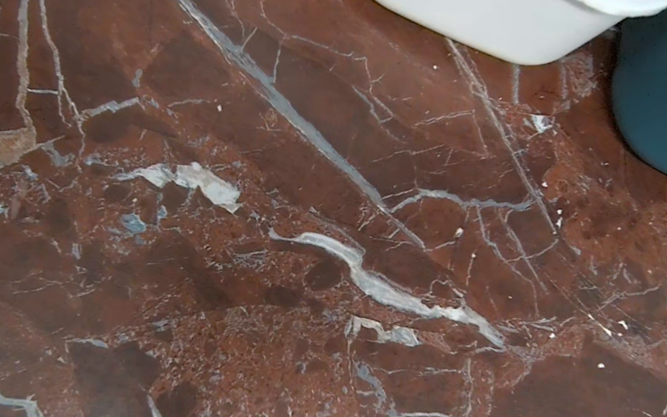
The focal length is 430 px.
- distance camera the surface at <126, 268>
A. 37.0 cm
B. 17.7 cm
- B.
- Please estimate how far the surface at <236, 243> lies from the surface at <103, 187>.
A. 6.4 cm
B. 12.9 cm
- A.
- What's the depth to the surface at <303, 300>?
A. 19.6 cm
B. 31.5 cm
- A.
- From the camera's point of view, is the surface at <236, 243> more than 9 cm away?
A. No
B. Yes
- B.
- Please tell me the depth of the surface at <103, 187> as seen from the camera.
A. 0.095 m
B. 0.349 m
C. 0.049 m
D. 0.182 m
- D.
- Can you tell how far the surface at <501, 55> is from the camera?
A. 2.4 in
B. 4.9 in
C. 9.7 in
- C.
